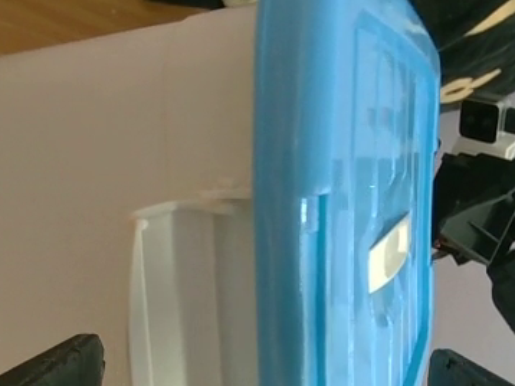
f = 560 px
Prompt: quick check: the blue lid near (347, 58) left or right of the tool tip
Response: Right.

